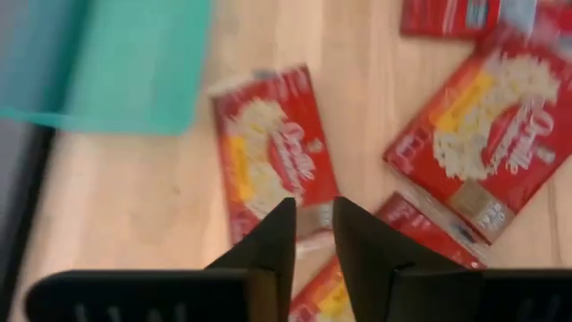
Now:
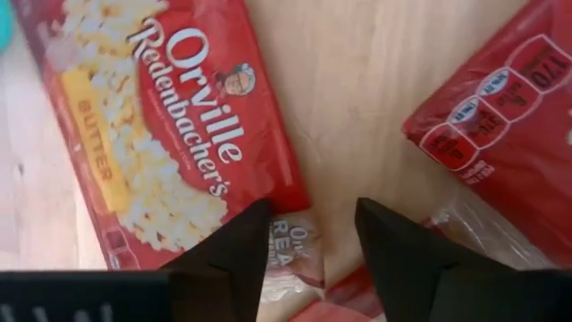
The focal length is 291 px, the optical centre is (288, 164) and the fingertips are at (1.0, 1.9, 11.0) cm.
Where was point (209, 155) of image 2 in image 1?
[297, 176]
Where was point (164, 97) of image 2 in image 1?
[279, 150]
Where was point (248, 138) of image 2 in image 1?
[317, 169]
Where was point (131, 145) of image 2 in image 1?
[258, 172]
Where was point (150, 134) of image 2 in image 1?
[270, 165]
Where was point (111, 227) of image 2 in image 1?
[238, 208]
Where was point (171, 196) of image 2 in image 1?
[275, 194]
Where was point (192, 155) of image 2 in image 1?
[289, 175]
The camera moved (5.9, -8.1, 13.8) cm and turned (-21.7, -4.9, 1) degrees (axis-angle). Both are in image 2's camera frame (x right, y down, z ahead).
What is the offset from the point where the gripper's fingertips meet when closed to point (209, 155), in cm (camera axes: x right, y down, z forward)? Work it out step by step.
Match in image 1: (297, 176)
Lens distortion: small
Corrected for the turn = (297, 176) rotated by (21.7, 4.9, -1) degrees = (323, 61)
Disparity in x = 323 - 209 = 114 px
Pixels from centre = 323 - 288 = 35 px
Depth = (focal length · move right - pixels from centre · move ahead) / disparity = (291 · 5.9 - 35 · 13.8) / 114 = (1716.9 - 483) / 114 = 1233.9 / 114 = 10.8 cm
Right of the camera = (x - centre x) · depth / focal length = (209 - 288) · 10.8 / 291 = -2.9 cm
Down from the camera = (y - centre y) · depth / focal length = (155 - 164) · 10.8 / 291 = -0.3 cm
From the fingertips = (right, down, depth) - fingertips = (-2.9, -0.3, 10.8) - (1.0, 1.9, 11.0) = (-3.9, -2.2, -0.2) cm
Between the fingers? no
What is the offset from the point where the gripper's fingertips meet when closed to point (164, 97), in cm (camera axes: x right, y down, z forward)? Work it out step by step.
Match in image 1: (279, 150)
Lens distortion: small
Corrected for the turn = (279, 150) rotated by (21.7, 4.9, -1) degrees = (303, 31)
Disparity in x = 303 - 164 = 139 px
Pixels from centre = 303 - 288 = 15 px
Depth = (focal length · move right - pixels from centre · move ahead) / disparity = (291 · 5.9 - 15 · 13.8) / 139 = (1716.9 - 207) / 139 = 1509.9 / 139 = 10.9 cm
Right of the camera = (x - centre x) · depth / focal length = (164 - 288) · 10.9 / 291 = -4.6 cm
Down from the camera = (y - centre y) · depth / focal length = (97 - 164) · 10.9 / 291 = -2.5 cm
From the fingertips = (right, down, depth) - fingertips = (-4.6, -2.5, 10.9) - (1.0, 1.9, 11.0) = (-5.6, -4.4, -0.1) cm
Between the fingers? no
